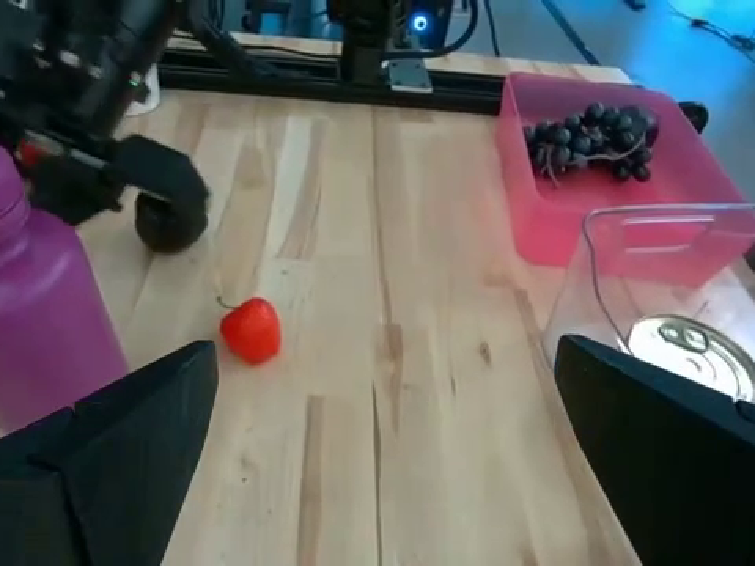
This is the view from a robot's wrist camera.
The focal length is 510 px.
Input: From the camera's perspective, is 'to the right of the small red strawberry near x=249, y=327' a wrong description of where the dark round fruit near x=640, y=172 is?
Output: no
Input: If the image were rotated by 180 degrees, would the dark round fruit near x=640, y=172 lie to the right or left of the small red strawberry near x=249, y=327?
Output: left
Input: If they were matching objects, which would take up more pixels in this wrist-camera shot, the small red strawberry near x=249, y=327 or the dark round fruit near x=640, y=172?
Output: the small red strawberry
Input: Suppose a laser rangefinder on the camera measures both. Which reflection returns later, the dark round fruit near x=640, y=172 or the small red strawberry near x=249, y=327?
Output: the dark round fruit
